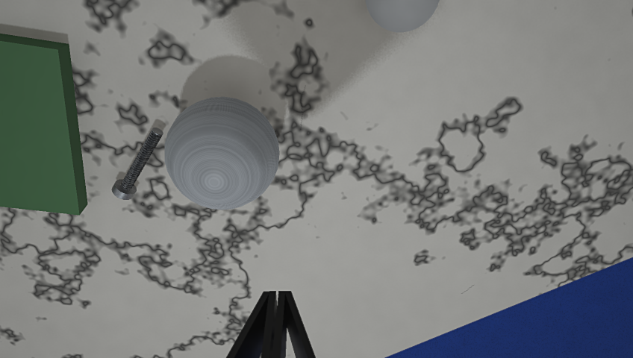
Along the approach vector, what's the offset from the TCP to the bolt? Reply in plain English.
Along where the gripper points, the separation between its tips and the bolt is 2.9 inches.
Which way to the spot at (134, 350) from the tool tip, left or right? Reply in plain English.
For alignment with the spot at (134, 350), the direction of travel is left.
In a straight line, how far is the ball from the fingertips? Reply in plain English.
The ball is located 2.1 inches from the end effector's fingertips.
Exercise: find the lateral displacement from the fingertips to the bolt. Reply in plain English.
The lateral shift required before the jaws line up with the bolt is 2.5 inches left.
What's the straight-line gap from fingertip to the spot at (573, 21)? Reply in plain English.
The distance separating the spot at (573, 21) from the fingertips is 6.0 inches.
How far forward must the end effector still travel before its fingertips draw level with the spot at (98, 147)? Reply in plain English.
The fingertips would draw level with the spot at (98, 147) after a forward move of 3.1 inches.
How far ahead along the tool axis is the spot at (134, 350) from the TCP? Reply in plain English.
In the pointing direction, the distance still to close between the jaws and the spot at (134, 350) is 3.2 inches.
